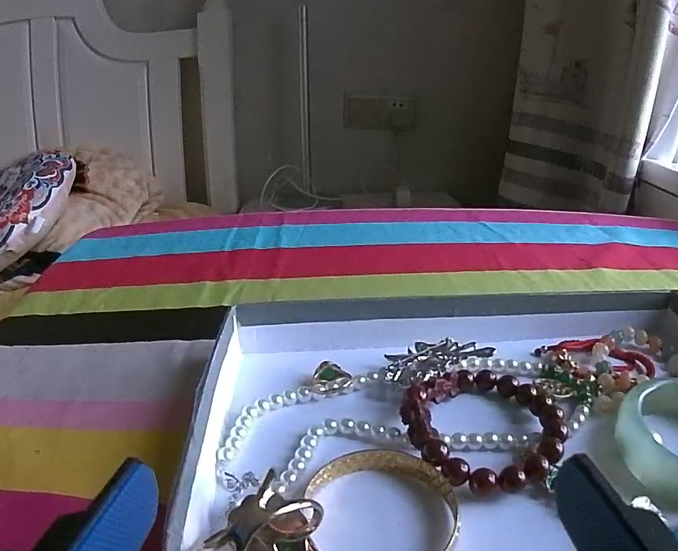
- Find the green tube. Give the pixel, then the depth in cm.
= No green tube visible
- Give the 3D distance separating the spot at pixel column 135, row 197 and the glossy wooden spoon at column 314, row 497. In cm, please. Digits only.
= Not found
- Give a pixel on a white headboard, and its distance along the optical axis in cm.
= column 4, row 107, 98.0 centimeters
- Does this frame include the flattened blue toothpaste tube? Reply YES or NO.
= NO
